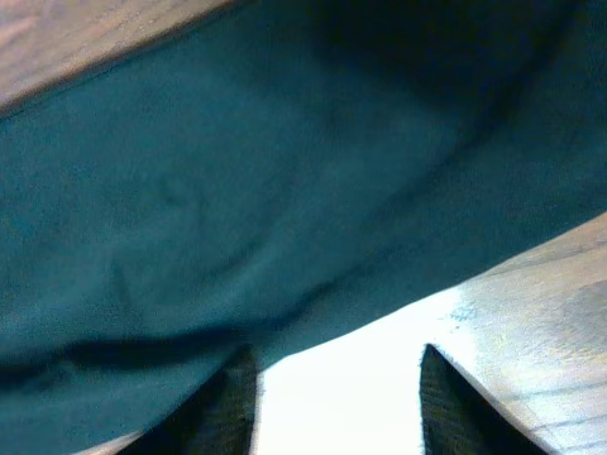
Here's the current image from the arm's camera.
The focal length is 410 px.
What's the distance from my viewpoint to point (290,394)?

209 mm.

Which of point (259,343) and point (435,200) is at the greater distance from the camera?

Point (259,343).

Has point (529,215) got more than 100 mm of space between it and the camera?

Yes.

